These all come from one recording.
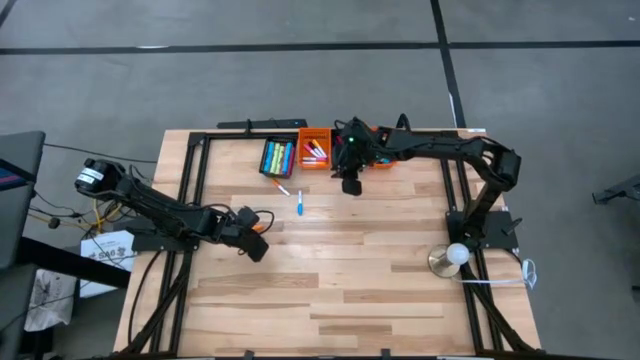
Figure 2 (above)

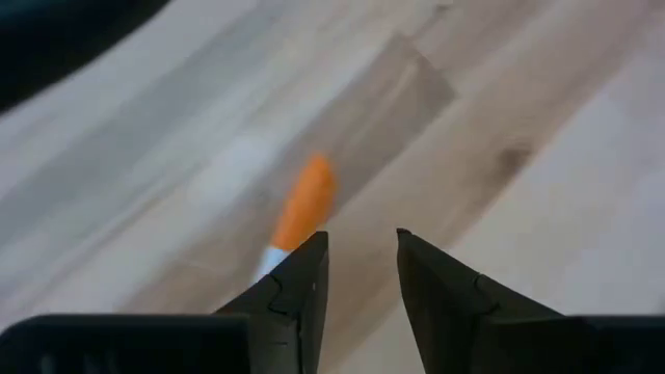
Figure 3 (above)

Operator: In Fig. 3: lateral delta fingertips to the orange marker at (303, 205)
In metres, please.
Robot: For the fingers to line up with the orange marker at (303, 205), the hand should shift 0.023 meters left.
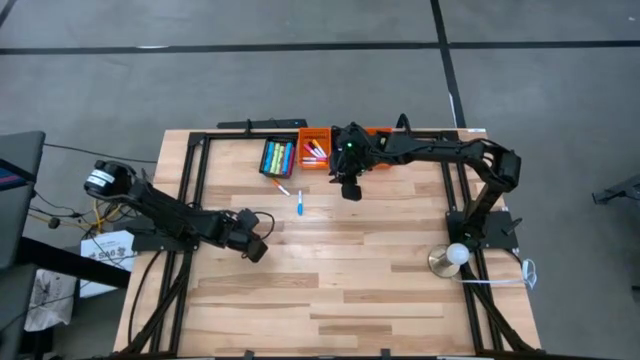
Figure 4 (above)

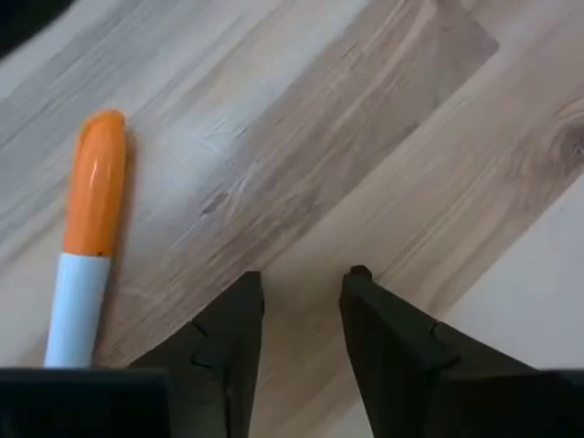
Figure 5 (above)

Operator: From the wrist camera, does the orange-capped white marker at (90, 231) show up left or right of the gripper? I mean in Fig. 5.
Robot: In the photo, the orange-capped white marker at (90, 231) is found to the left of the gripper.
